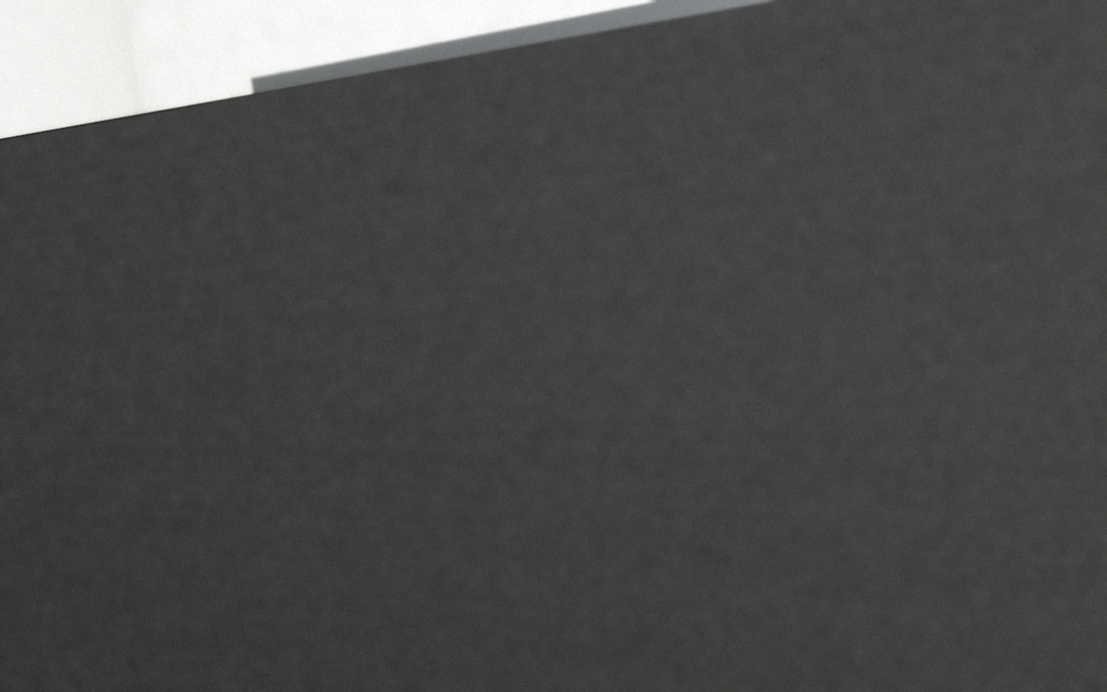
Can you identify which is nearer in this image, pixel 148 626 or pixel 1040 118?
pixel 1040 118

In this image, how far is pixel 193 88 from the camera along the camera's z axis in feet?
11.042

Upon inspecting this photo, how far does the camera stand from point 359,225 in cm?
17.4

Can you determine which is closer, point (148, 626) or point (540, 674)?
point (540, 674)

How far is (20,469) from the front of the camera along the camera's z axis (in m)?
0.220

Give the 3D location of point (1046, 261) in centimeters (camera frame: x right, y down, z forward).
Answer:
(4.5, -0.8, 13.1)

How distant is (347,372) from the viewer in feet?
0.590

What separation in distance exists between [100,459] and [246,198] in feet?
0.168

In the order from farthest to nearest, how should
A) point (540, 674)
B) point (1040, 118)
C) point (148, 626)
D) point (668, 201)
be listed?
point (148, 626) > point (540, 674) > point (668, 201) > point (1040, 118)

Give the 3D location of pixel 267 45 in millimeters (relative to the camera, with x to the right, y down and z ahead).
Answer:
(-645, -678, 3252)

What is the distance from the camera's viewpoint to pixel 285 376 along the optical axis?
18.6 centimetres

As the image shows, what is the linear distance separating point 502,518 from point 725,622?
30 millimetres

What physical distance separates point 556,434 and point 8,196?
3.79 inches

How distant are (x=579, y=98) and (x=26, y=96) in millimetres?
3216

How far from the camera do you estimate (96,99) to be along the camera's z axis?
10.834 feet

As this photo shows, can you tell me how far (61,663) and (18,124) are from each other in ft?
10.189

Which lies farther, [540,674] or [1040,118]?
[540,674]

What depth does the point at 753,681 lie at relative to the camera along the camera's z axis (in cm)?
15.6

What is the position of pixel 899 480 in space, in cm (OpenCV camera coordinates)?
(3.4, 1.3, 14.3)

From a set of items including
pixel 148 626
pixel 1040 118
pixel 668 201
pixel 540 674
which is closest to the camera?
pixel 1040 118

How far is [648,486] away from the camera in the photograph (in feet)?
0.521

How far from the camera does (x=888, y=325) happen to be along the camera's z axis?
5.51 inches

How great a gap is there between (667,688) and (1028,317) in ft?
0.196
